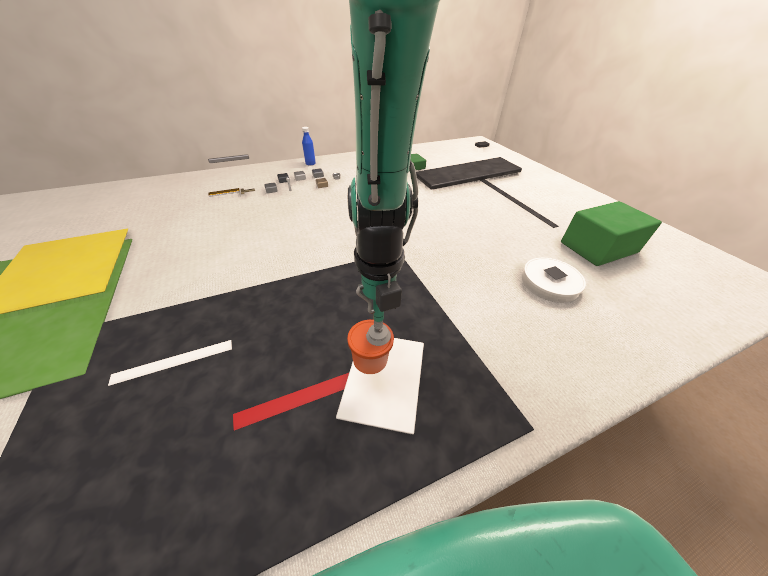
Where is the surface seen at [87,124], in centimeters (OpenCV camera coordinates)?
(-237.8, -131.1, 233.0)

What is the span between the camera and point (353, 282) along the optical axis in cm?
89.2

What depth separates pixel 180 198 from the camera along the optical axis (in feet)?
4.178

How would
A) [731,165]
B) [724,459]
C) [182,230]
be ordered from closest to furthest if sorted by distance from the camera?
[182,230] → [724,459] → [731,165]

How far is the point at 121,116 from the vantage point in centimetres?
237.8

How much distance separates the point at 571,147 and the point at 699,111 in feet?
3.236

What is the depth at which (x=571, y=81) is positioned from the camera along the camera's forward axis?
2850mm

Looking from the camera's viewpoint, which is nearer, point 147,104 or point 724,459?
point 724,459

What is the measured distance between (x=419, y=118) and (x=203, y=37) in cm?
211.9

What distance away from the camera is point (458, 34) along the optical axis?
2958 millimetres

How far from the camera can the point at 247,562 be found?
0.437 m

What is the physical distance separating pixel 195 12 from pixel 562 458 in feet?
11.945

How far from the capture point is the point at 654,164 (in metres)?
2.422

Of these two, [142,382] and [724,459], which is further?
[724,459]

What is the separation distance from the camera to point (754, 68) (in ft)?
6.028

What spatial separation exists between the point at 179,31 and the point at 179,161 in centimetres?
99.1

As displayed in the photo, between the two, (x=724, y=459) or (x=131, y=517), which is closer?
(x=131, y=517)

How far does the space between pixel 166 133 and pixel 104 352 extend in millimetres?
2704

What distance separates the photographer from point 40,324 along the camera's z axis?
2.459ft

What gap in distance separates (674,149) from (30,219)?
12.859ft

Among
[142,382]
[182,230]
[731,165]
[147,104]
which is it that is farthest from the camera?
[147,104]

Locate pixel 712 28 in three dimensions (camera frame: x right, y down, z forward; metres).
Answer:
(2.207, -1.744, 1.952)

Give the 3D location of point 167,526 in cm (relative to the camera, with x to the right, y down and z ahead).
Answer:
(-34.7, 38.2, 46.5)
